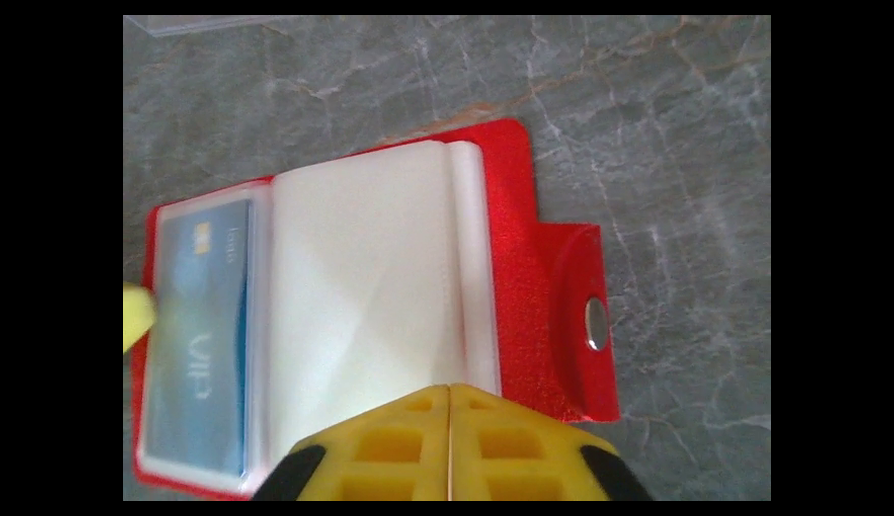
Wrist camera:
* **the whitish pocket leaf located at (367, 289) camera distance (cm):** 11
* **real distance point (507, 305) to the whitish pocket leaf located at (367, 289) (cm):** 4
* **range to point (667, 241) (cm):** 9
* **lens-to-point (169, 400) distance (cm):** 14
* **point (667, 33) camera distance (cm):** 10
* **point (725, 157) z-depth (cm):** 9
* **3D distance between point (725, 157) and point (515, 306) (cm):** 6
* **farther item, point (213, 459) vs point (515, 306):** point (213, 459)
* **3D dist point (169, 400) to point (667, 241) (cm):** 17
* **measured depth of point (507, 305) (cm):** 10
